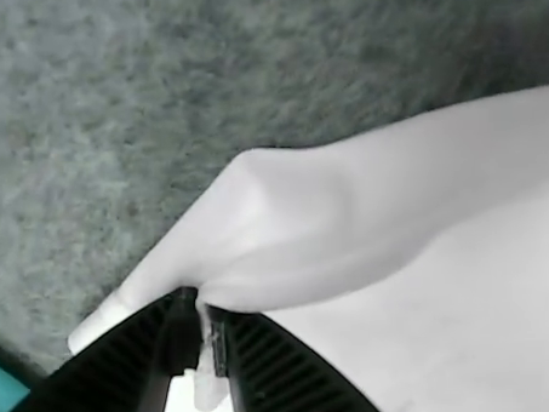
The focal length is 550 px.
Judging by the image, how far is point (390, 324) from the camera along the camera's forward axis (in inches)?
5.23

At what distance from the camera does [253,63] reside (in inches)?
4.07

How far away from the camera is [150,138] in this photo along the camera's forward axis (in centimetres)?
10.8

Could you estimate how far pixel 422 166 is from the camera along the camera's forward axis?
0.116 metres

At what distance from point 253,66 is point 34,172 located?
0.161 feet

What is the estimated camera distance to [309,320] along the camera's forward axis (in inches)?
5.12

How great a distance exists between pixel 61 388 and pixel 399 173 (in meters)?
0.076

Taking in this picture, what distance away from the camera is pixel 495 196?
0.394 feet

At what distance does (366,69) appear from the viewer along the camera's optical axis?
107 millimetres

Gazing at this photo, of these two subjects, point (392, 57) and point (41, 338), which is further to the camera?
point (41, 338)

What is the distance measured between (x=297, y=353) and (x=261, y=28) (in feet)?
0.198

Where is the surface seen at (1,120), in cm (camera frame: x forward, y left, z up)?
(10.2, 5.2, 1.6)

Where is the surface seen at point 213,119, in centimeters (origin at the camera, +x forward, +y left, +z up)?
(10.8, 1.2, 1.7)

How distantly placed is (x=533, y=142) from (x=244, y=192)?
5.8 cm

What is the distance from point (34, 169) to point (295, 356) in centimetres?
6.3

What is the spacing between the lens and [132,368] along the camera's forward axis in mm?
96

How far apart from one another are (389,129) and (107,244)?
64 millimetres

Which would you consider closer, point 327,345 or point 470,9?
point 470,9

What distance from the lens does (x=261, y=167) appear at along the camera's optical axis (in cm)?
11.3

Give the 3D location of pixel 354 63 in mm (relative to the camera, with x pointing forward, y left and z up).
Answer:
(106, -15, 27)

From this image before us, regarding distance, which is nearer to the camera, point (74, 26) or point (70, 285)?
point (74, 26)
